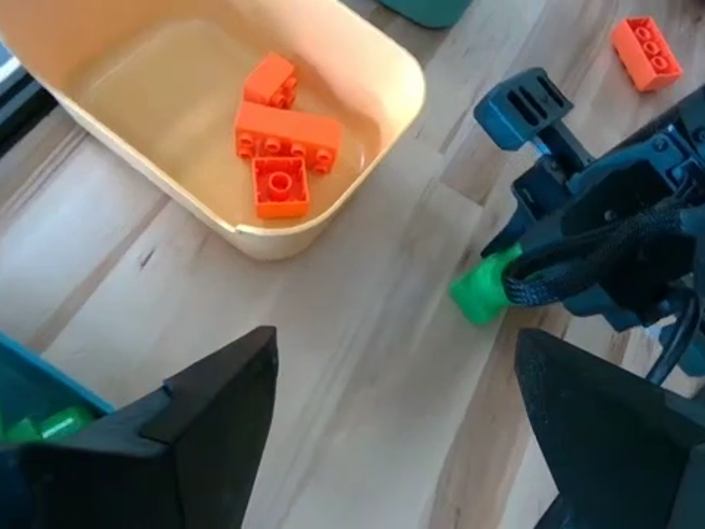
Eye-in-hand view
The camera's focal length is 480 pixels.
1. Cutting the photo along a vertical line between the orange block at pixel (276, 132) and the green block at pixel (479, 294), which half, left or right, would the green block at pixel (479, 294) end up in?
Right.
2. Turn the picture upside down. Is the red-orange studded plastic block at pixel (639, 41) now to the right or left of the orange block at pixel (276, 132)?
Left.
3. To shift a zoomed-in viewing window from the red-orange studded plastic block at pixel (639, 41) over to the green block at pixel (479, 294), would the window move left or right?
Left.
